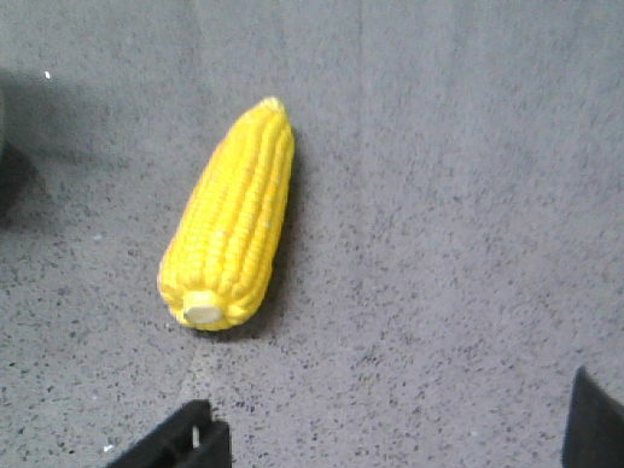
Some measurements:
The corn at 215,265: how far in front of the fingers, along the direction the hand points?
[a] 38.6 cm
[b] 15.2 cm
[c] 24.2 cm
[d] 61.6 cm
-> b
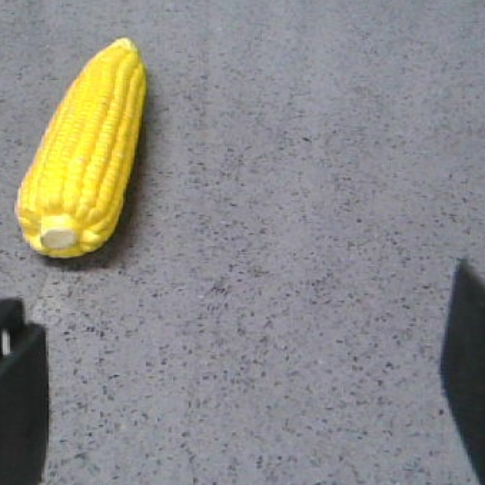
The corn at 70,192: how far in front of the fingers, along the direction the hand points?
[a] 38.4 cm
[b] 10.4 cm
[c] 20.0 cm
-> c
